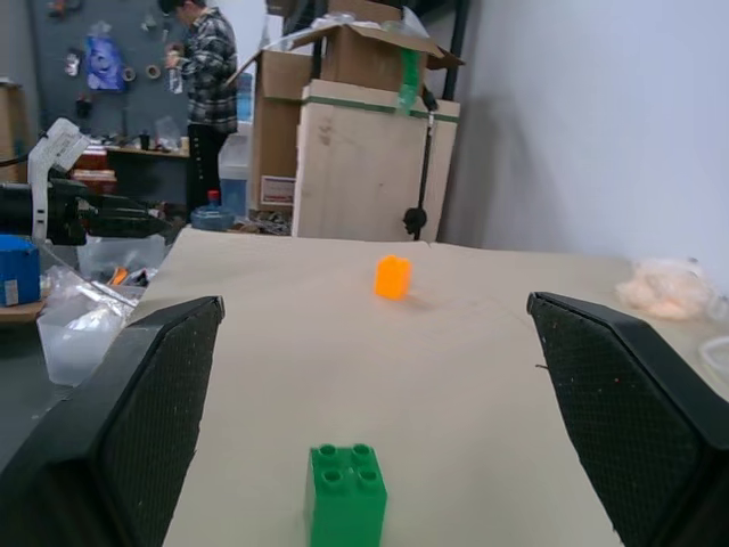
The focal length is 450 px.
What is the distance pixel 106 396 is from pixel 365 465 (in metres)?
0.168

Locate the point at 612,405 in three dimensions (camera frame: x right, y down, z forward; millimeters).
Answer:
(42, 22, 73)

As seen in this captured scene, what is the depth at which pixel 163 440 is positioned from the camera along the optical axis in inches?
2.74

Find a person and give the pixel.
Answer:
(205, 67)

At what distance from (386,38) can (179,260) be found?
0.791 m

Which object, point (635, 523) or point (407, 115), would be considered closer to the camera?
point (635, 523)

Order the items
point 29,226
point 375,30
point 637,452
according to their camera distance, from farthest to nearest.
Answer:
point 375,30
point 29,226
point 637,452

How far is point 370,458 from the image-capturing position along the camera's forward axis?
210mm

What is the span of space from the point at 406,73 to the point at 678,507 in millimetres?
1210

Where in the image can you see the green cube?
[345,496]

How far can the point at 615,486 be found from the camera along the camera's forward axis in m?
0.073

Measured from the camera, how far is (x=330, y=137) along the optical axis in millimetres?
1158

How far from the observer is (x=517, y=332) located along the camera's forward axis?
469 mm

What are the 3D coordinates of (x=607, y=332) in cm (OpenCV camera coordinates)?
(4.2, 1.0, 7.5)

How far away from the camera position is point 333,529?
19.6cm

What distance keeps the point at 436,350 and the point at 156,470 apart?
1.179 ft

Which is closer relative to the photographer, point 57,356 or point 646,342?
point 646,342

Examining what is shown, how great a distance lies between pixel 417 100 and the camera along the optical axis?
117.8cm

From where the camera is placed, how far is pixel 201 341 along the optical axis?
0.090 m
